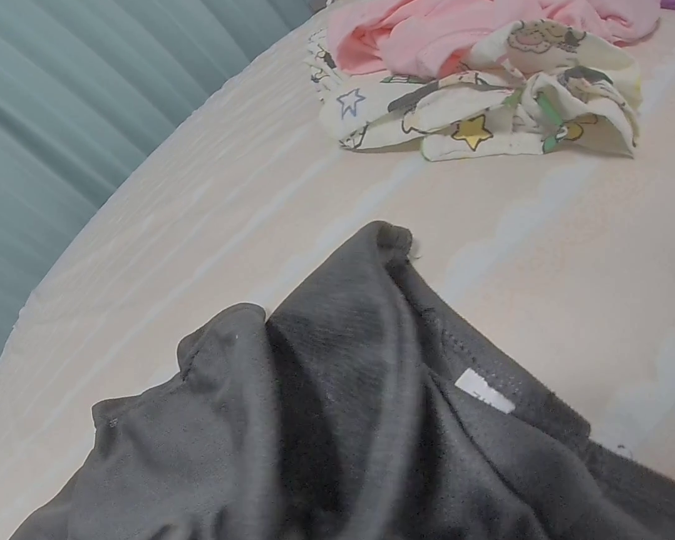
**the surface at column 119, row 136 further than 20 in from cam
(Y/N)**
Y

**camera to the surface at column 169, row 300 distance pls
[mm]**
232 mm

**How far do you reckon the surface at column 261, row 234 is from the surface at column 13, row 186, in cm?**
162.5 cm

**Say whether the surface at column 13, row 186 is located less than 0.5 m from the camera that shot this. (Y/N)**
N

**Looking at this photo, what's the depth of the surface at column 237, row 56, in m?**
1.255 m

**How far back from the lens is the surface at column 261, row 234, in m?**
0.223 m

